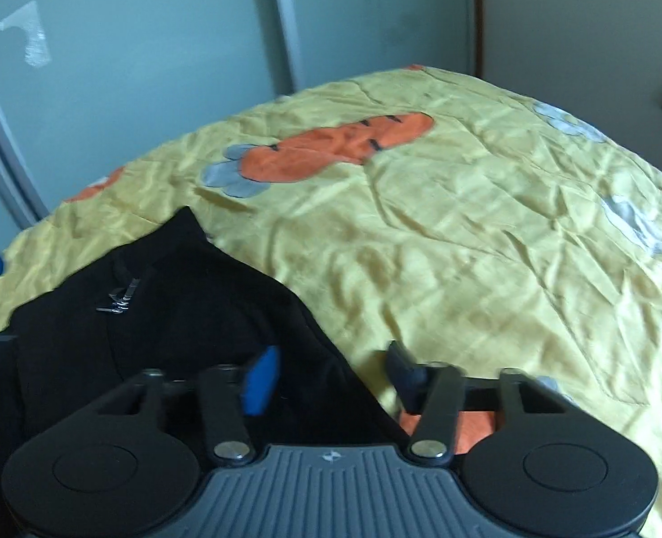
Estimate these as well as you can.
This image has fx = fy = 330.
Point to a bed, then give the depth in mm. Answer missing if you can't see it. (492, 241), 197mm
